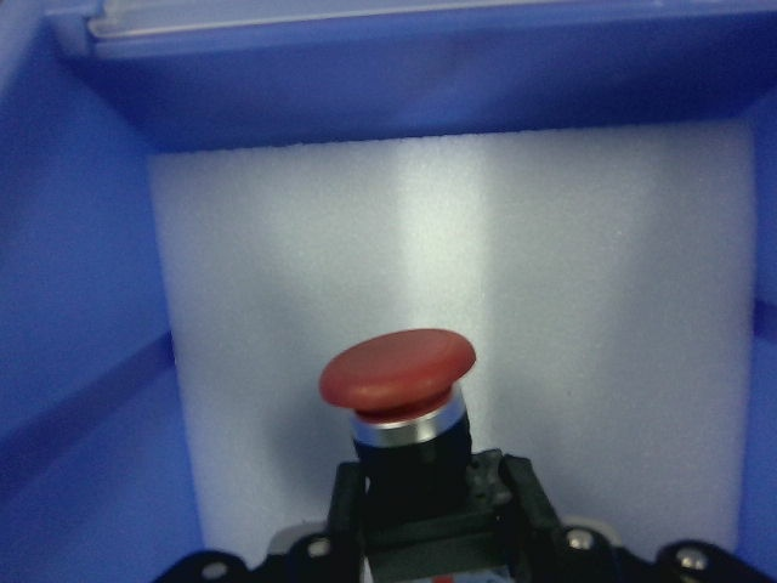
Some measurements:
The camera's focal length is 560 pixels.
From the hand's current position, the red button @ (397, 375) is to the left.
From the hand's current position, the blue bin @ (98, 507) is to the left.
